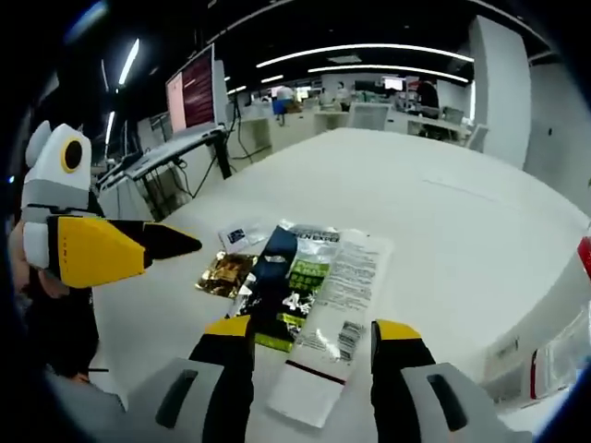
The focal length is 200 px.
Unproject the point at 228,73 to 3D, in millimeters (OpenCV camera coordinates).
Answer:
(-2019, -4109, 3570)

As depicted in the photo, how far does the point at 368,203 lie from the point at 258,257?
0.183 m

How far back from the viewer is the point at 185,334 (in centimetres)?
14.4

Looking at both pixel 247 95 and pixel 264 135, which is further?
pixel 247 95

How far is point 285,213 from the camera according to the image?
0.292 metres

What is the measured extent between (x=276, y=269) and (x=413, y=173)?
1.210ft

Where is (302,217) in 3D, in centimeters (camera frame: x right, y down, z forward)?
(-0.5, -1.9, 28.0)

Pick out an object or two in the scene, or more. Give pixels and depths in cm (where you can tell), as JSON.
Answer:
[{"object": "gold sachet", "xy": [222, 272], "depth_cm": 20.7}, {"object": "small sachet", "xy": [242, 235], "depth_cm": 25.9}, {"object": "white packet", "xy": [337, 295]}, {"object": "blue-green packet", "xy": [282, 281], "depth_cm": 18.7}]

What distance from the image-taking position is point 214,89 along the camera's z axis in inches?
13.65

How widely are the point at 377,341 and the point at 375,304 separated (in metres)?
0.081

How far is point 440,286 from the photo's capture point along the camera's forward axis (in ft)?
0.516

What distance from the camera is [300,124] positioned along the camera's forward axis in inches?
91.33

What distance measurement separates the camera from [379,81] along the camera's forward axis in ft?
11.873

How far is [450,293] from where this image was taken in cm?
14.8

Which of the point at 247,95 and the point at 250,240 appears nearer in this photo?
the point at 250,240

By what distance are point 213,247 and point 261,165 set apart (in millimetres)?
323

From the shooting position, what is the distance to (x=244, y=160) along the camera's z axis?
3.301 meters

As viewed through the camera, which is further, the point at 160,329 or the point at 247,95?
the point at 247,95
